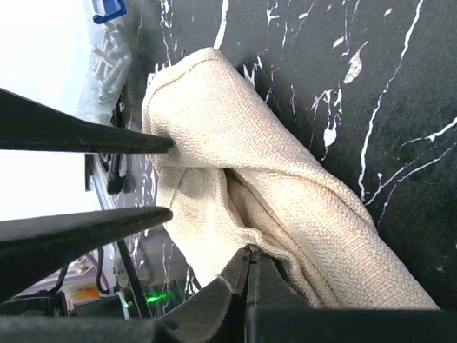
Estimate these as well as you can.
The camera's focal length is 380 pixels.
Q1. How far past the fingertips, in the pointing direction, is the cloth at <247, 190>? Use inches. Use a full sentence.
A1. Ignoring sideways offset, the cloth at <247, 190> is ahead of the fingertips along the tool axis by 0.8 in.

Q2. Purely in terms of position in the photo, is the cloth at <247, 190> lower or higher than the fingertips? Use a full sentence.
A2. In the photo, the cloth at <247, 190> appears higher than the fingertips.

